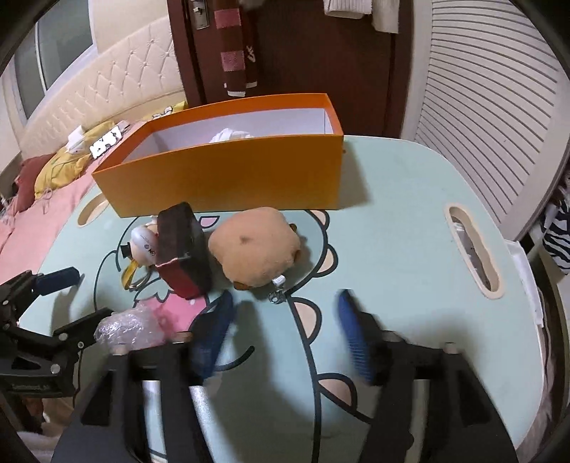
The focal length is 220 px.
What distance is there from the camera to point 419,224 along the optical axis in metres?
0.161

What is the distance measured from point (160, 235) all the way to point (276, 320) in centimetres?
8.9

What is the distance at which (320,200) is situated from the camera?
0.561 feet

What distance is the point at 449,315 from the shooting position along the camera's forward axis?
0.109 meters

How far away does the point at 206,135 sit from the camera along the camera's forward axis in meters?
0.250

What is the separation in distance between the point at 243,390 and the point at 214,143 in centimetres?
15.3

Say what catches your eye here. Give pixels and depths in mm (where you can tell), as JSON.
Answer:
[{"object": "tan plush toy", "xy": [254, 246], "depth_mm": 122}, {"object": "crumpled clear plastic wrapper", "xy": [131, 326]}, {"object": "white toy keychain", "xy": [142, 246], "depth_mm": 132}, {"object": "dark red box", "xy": [183, 249], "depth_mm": 116}, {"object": "mint cartoon table", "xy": [392, 232], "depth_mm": 159}]

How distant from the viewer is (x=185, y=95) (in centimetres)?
63.6

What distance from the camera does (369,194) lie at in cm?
18.9

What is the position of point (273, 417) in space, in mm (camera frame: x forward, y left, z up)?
(87, 6, -93)

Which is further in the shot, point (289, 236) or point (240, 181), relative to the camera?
point (240, 181)

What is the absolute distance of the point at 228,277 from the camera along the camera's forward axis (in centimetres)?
12.3

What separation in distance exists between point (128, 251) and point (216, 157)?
0.096 metres

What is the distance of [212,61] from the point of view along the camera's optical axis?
540 mm

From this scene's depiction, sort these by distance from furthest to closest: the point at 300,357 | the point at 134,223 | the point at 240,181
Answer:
1. the point at 134,223
2. the point at 240,181
3. the point at 300,357

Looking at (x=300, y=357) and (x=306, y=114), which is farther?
(x=306, y=114)

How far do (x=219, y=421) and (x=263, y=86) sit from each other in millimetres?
819

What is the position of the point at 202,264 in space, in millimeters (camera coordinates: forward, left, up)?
(130, 51, -16)
